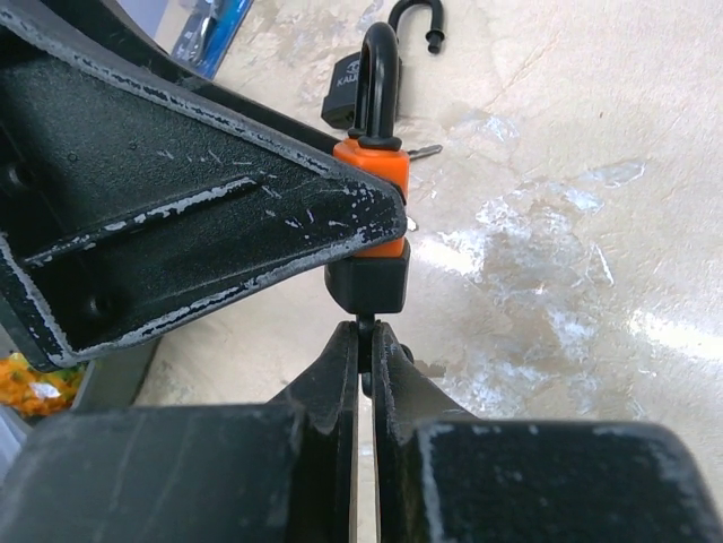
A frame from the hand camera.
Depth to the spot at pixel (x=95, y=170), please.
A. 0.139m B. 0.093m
B. 0.093m

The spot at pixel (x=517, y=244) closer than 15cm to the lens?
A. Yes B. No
B. No

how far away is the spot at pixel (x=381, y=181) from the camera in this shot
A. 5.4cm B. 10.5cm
B. 10.5cm

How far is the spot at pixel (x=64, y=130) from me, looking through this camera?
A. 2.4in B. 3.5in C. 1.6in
B. 3.5in

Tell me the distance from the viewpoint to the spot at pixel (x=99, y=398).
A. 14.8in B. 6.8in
A. 14.8in

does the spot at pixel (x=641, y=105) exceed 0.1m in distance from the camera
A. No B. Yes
B. Yes

